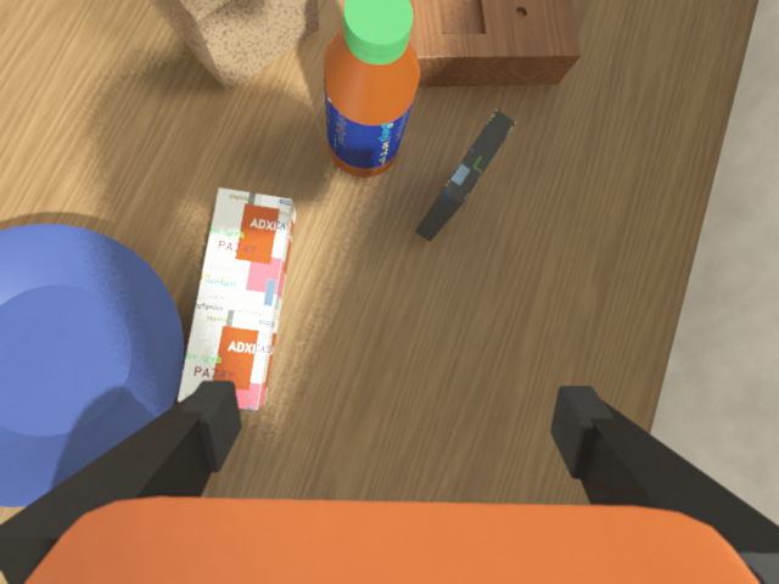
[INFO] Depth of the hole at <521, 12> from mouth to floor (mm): 4
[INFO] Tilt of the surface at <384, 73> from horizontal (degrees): 63
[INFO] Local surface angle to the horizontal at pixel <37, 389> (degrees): 0
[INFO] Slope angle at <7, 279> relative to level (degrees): 26
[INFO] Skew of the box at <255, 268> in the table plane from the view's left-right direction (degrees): 83
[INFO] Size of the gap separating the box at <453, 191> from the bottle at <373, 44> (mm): 40
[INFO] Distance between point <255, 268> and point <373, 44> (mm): 136
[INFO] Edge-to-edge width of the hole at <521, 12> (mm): 8
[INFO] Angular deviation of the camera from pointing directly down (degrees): 10
